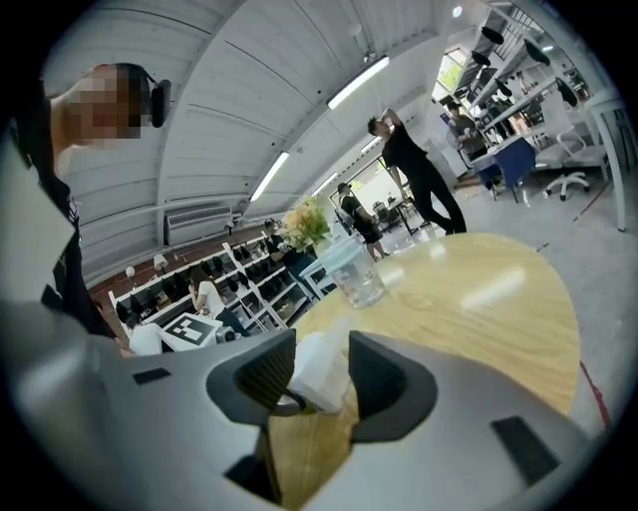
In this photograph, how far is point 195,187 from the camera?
196.0 cm

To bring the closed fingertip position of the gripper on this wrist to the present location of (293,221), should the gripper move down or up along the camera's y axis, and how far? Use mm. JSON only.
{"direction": "up", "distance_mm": 142}

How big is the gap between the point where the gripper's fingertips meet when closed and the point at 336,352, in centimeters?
8.3

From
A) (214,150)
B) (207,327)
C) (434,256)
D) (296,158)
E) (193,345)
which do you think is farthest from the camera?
(296,158)

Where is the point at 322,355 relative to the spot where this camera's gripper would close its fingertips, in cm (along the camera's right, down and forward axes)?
(0.8, 5.7, 4.3)

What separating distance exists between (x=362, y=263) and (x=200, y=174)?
2.855 metres

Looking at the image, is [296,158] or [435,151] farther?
[435,151]

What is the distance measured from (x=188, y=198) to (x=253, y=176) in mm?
1328

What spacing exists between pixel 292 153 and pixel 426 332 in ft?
11.952

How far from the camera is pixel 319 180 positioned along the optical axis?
4389 millimetres

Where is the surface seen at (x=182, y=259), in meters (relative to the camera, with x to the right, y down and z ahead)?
(-2.310, 0.050, 1.970)

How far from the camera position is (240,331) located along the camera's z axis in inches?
61.30

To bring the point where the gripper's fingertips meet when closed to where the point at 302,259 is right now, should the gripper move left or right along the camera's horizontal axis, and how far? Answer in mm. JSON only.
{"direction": "left", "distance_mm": 307}

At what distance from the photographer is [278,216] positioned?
14.402 ft

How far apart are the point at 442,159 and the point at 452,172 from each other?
556mm

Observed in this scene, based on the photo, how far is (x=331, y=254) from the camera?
0.305m

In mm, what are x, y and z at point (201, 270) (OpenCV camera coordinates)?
(-1578, 185, 1665)

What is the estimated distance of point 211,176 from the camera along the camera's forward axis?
79.83 inches

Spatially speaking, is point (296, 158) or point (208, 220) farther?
point (296, 158)

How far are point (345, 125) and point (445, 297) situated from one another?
4.104 metres

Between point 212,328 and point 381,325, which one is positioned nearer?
point 212,328

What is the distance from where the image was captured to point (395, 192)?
4703 millimetres

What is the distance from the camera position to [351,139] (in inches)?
137.20

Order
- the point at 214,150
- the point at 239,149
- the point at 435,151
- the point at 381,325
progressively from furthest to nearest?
the point at 435,151 > the point at 239,149 > the point at 214,150 > the point at 381,325

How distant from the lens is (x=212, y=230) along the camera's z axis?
2906 millimetres

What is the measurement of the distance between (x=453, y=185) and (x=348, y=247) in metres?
6.189

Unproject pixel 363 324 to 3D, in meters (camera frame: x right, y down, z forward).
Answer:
(0.081, 0.132, 0.271)
